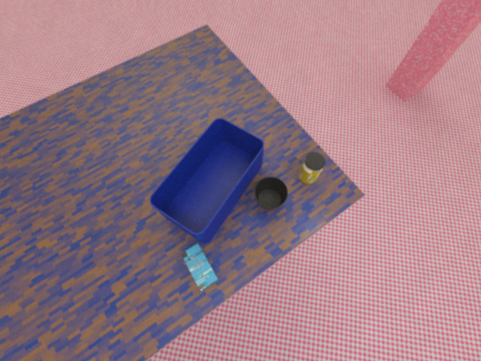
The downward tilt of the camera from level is 67°.
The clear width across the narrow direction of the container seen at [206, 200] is 7 inches.
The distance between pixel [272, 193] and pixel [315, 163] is 7 inches.
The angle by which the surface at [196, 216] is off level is 0°.
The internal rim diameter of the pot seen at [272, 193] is 4 inches.
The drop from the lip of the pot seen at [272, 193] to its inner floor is 3 inches.
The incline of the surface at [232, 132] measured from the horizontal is 90°.
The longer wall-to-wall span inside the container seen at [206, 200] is 14 inches.
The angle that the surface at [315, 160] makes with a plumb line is 90°.
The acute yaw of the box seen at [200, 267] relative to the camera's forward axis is 28°.
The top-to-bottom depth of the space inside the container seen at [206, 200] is 5 inches.
